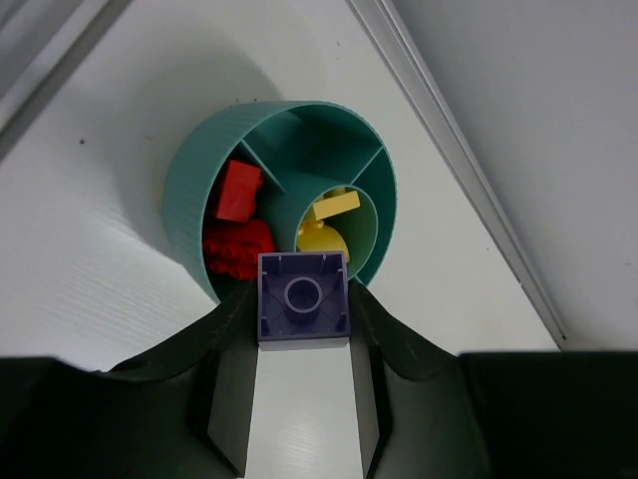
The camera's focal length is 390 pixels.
[request] how much deeper in the frame is the spot at (451, 208) than the spot at (152, 22)
Measure in centimetres.
[reply] about 25.2cm
[request] What's the camera-distance offset of the spot at (191, 343) beyond the spot at (87, 449) (centimetres)?
[reply] about 4.2cm
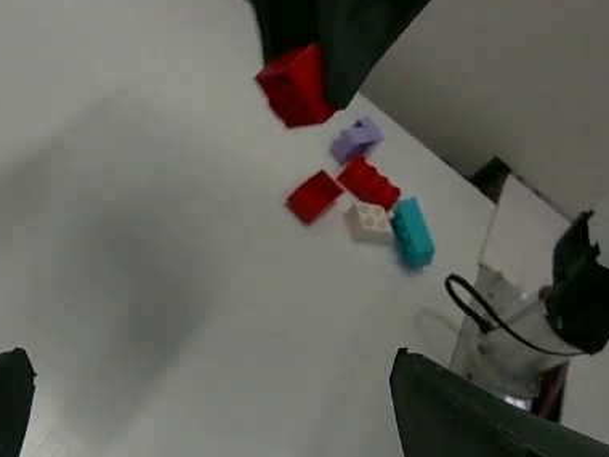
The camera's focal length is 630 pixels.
[request] how much deeper in the frame is the spot at (444, 318) than the spot at (217, 292)
Measure in centimetres.
[reply] about 13.2cm
[request] What's the camera-distance offset of the spot at (194, 29) beyond the spot at (64, 40) (centimetres)?
[reply] about 11.8cm
